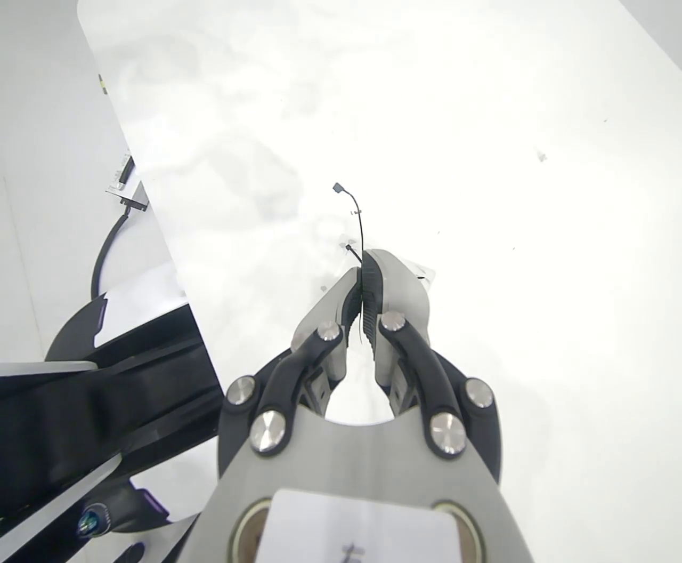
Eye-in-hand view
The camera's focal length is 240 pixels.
Operator: So how far away from us is pixel (444, 186) in this picture?
Robot: 26.2 cm from the camera.
Operator: How far is pixel (196, 383) from where the picture was taken?
Robot: Roughly 57.4 cm from the viewpoint.
Operator: Going by depth from the camera, is pixel (556, 141) the nearer one relative to pixel (246, 447)?
Robot: No.
Operator: distance pixel (458, 347) and pixel (556, 141)
Robot: Roughly 24.7 cm.
Operator: Camera-to-pixel (637, 99) range?
Robot: Roughly 25.8 cm from the viewpoint.
Operator: Where along the depth axis is pixel (410, 449), counting from the camera?
Robot: 5.6 cm, roughly.
Operator: How long would a straight line from pixel (246, 447) to pixel (410, 449) be?
Robot: About 3.9 cm, straight-line.
